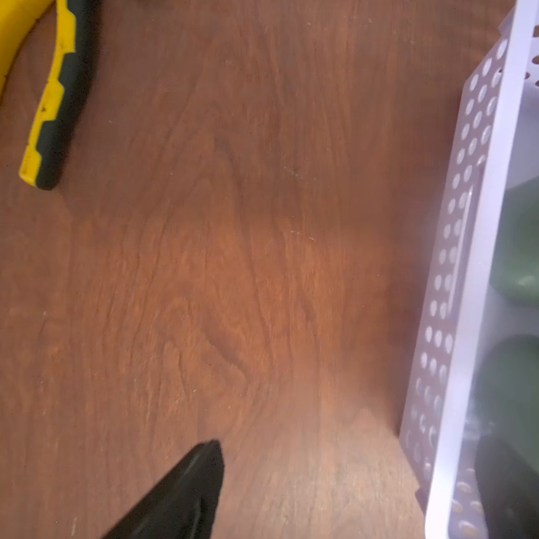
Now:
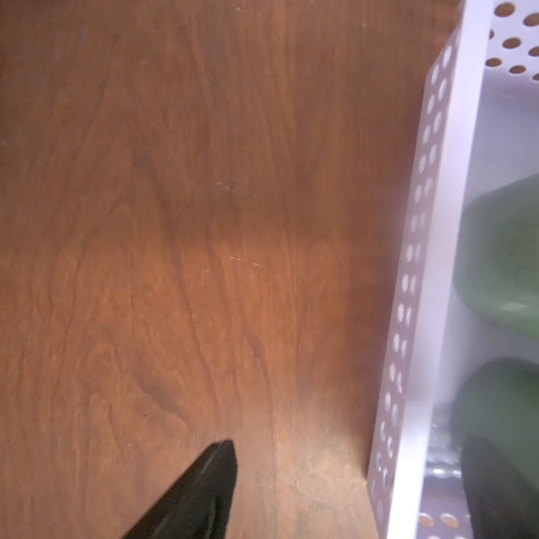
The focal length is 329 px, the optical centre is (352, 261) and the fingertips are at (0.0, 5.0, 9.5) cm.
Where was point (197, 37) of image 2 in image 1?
[274, 45]
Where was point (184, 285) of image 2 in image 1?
[250, 253]
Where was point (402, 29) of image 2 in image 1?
[443, 45]
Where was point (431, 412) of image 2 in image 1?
[473, 364]
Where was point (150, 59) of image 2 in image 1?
[234, 61]
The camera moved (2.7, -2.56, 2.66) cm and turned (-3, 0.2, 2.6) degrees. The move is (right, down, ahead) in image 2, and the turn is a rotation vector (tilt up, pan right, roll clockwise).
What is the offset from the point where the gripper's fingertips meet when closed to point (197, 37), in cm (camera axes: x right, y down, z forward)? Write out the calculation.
Match in image 1: (274, 45)
Lens distortion: small
Without the rotation = (274, 45) rotated by (3, -0.2, -2.6) degrees = (259, 23)
Disparity in x = 259 − 197 = 62 px
Pixels from centre = 259 − 352 = -93 px
Depth = (focal length × move right − pixels from centre × move ahead) / disparity = (329 × 2.7 − (-93) × 2.66) / 62 = (888.3 − (-247.38)) / 62 = 1135.68 / 62 = 18.3 cm
Right of the camera ≈ -8.7 cm
Down from the camera ≈ -11.7 cm
Offset = (right, down, depth) − fingertips = (-8.7, -11.7, 18.3) − (0.0, 5.0, 9.5) = (-8.7, -16.7, 8.8) cm
Is that point where the fingertips would close? no
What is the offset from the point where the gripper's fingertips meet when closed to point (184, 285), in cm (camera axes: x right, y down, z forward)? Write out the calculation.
Match in image 1: (250, 253)
Lens distortion: small
Without the rotation = (250, 253) rotated by (3, -0.2, -2.6) degrees = (248, 240)
Disparity in x = 248 − 184 = 64 px
Pixels from centre = 248 − 352 = -104 px
Depth = (focal length × move right − pixels from centre × move ahead) / disparity = (329 × 2.7 − (-104) × 2.66) / 64 = (888.3 − (-276.64)) / 64 = 1164.94 / 64 = 18.2 cm
Right of the camera = (x − centre x) × depth / focal length = (184 − 352) × 18.2 / 329 = -9.3 cm
Down from the camera = (y − centre y) × depth / focal length = (285 − 261) × 18.2 / 329 = 1.3 cm
Offset = (right, down, depth) − fingertips = (-9.3, 1.3, 18.2) − (0.0, 5.0, 9.5) = (-9.3, -3.7, 8.7) cm
Is that point where the fingertips would close? no
